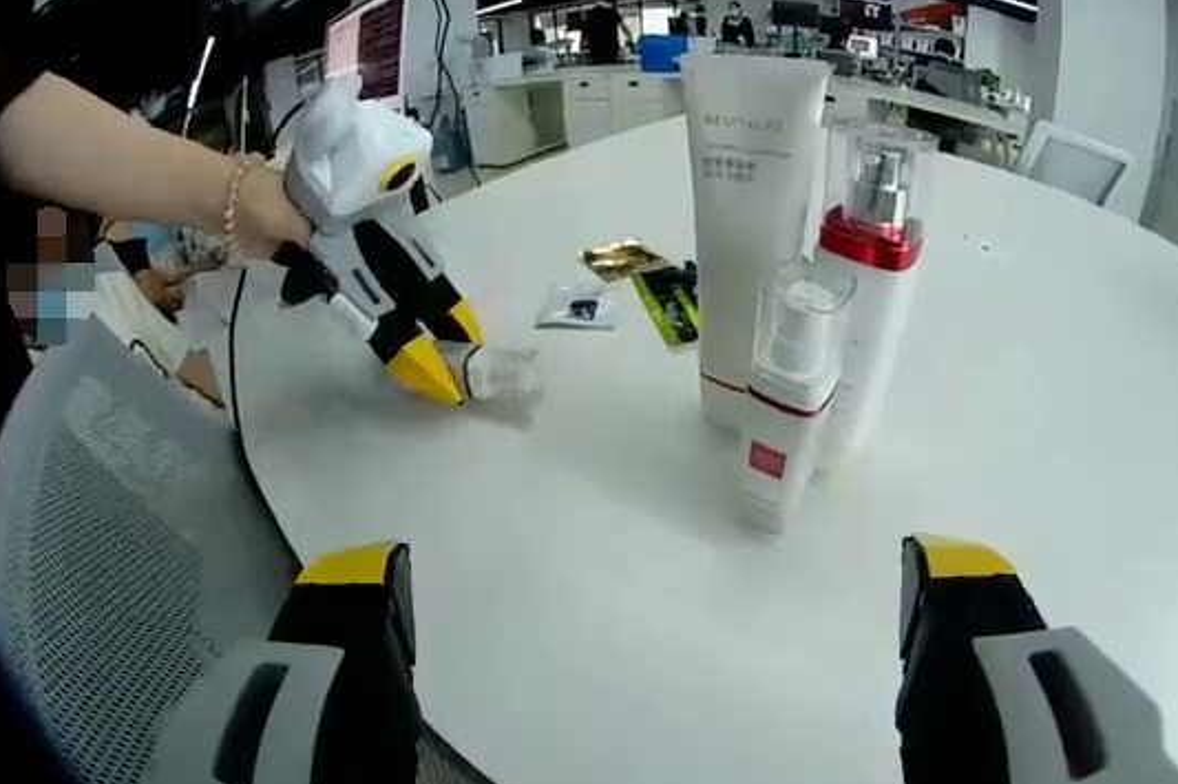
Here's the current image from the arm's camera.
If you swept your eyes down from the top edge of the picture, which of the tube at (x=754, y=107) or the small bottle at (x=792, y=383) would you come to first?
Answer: the tube
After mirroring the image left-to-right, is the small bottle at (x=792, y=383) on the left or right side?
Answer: left
